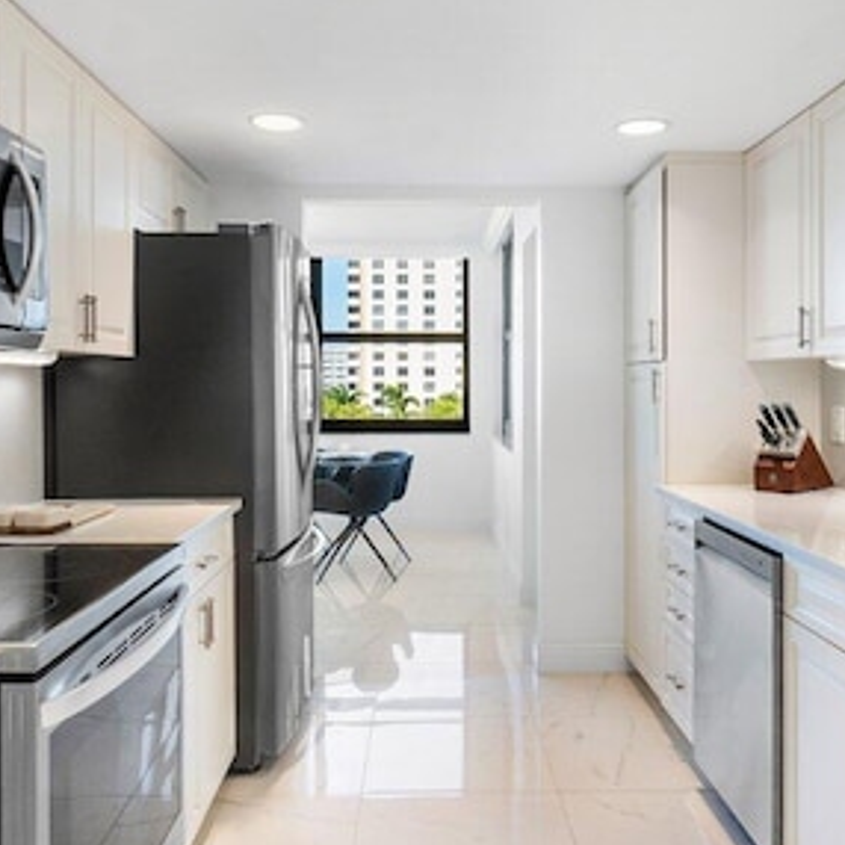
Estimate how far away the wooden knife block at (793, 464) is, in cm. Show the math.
Edge pixels: (752, 479), (833, 479)
Real size ≈ 28.1 cm
Size in pixels = 833 − 752 = 81 px
Focal length ≈ 930 px
Distance from the camera = focal length × real size ÷ size in pixels = 930 × 28.1 ÷ 81 = 322.6 cm
